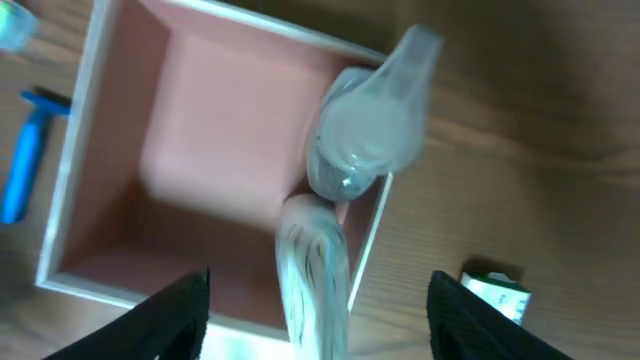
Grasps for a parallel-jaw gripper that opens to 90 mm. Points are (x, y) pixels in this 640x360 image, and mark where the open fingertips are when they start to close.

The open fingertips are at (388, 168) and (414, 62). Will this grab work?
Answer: No

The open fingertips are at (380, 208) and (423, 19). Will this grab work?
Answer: Yes

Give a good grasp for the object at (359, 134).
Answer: [[295, 101], [430, 118]]

